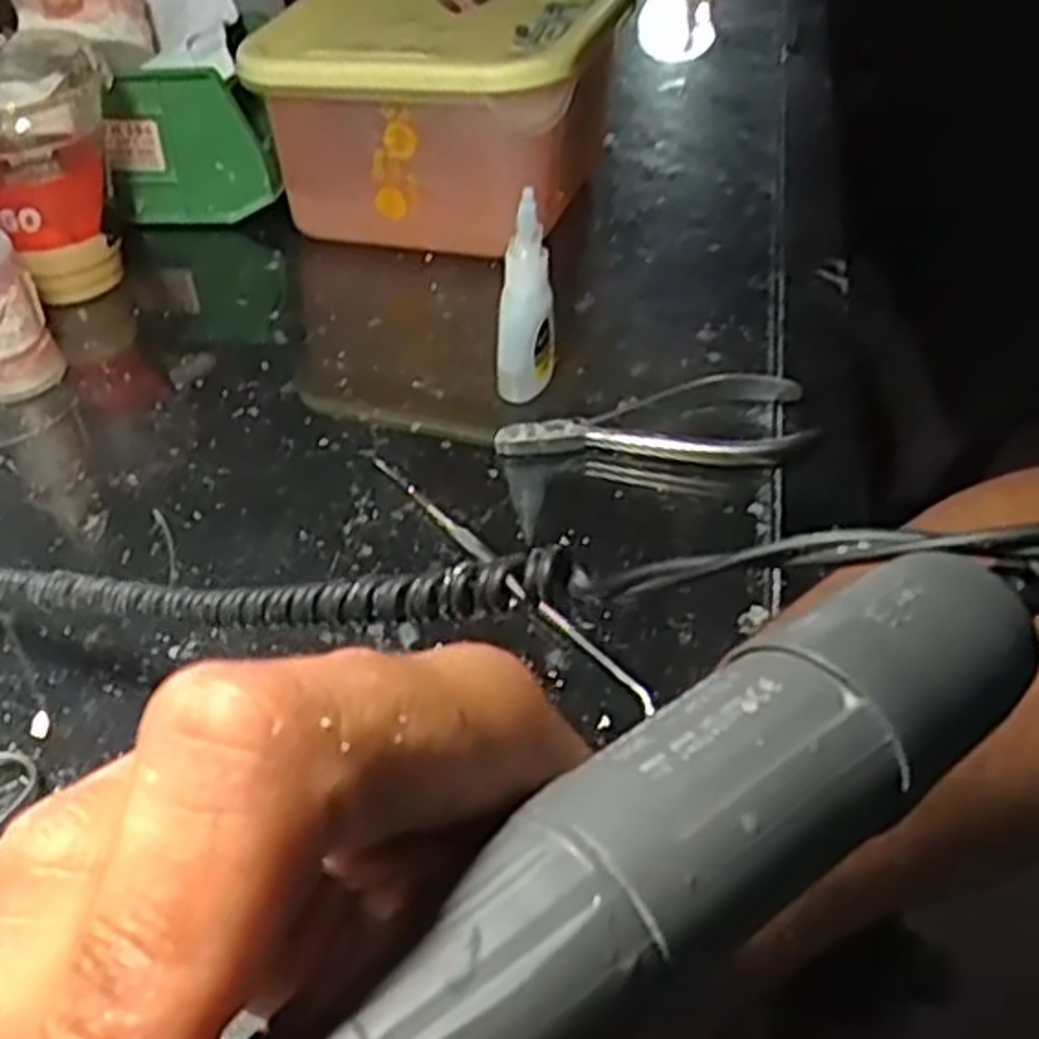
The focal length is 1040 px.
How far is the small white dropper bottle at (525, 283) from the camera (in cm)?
43.3
